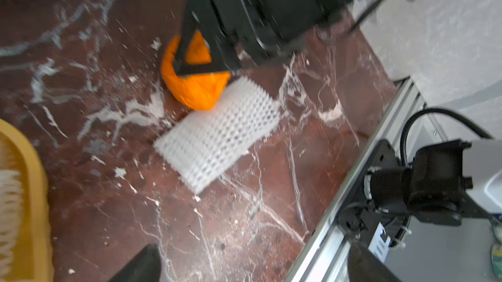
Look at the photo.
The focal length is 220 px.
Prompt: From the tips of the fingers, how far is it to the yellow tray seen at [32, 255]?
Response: About 14.2 centimeters

